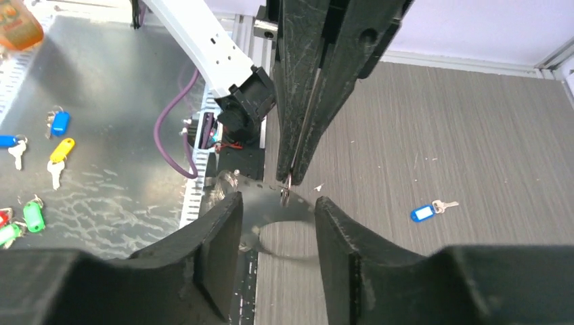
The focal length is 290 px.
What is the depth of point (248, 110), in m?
0.422
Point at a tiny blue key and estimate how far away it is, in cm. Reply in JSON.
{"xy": [60, 121], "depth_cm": 51.3}
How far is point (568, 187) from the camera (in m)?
0.577
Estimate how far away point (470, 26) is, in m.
0.677
